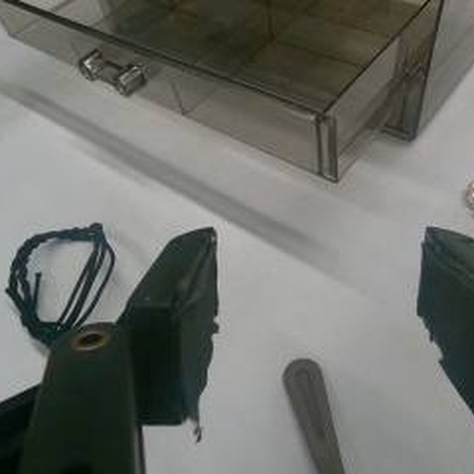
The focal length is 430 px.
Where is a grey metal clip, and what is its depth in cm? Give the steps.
Location: (315, 415)
Edges: (299, 421), (330, 413)
Apparent size = √((330 − 299)² + (421 − 413)²) = 32 px
Actual size ≈ 1.0 cm
Distance = focal length × actual size / apparent size = 430 × 1.0 / 32 = 13.4 cm
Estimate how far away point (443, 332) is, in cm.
8.8
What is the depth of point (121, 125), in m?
0.243
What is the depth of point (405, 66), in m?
0.180
